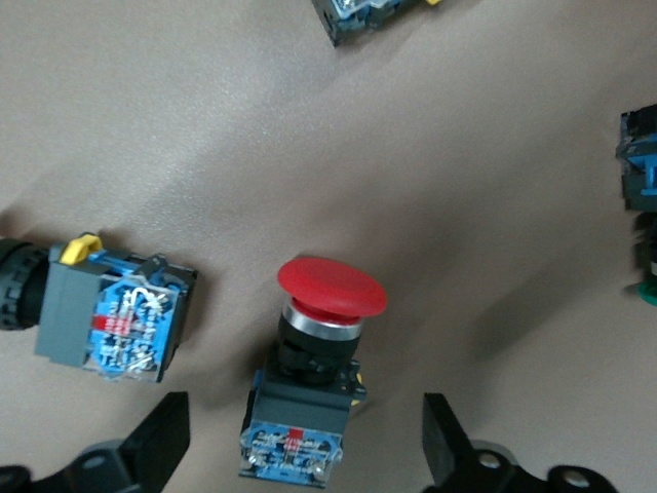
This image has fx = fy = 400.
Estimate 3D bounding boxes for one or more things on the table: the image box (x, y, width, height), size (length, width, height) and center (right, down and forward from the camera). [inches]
- red mushroom push button: [278, 257, 109, 84]; [1.4, 0.9, 1.2]; [0.0, 0.7, 5.7] in

